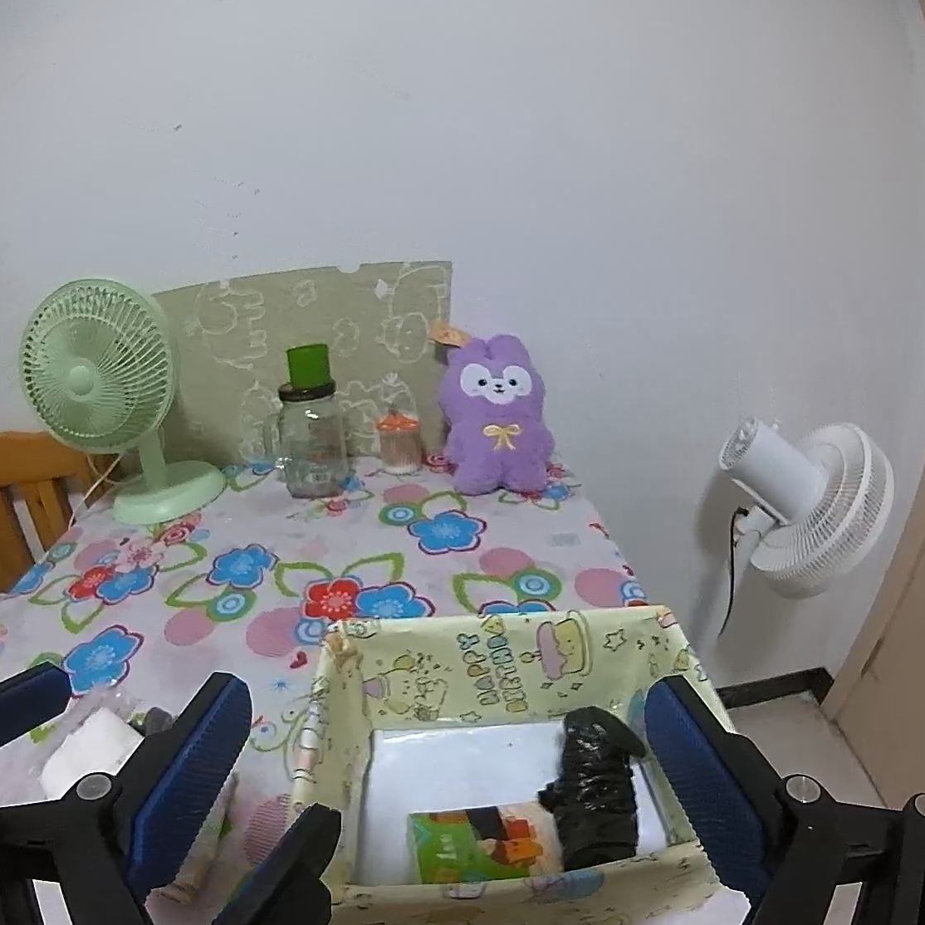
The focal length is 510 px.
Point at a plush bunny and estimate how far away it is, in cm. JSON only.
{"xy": [492, 416], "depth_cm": 60.9}
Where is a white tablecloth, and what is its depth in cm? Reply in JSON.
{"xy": [366, 552], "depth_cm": 51.8}
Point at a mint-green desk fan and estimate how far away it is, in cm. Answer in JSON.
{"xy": [98, 384], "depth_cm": 44.7}
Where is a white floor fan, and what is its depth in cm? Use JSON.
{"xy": [809, 500], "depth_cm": 59.8}
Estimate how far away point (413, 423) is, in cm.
63.5
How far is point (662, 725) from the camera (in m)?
0.102
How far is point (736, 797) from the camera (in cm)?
6.9
